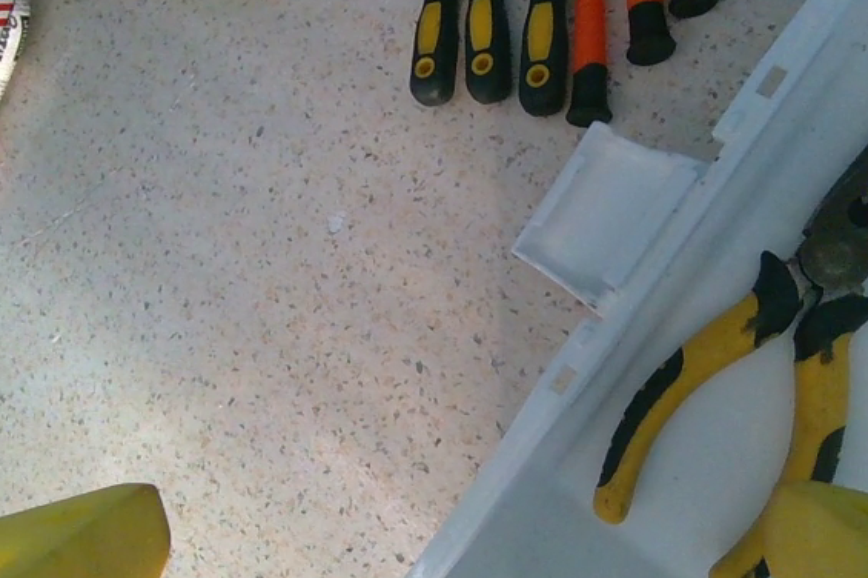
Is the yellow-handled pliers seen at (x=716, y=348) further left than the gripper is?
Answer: Nope
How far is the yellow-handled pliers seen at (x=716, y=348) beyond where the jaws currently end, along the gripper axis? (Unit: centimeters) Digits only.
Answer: 8.7
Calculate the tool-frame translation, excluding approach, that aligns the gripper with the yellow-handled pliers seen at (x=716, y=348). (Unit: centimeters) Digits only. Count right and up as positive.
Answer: 7.7, -2.3
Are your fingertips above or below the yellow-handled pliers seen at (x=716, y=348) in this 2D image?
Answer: Below
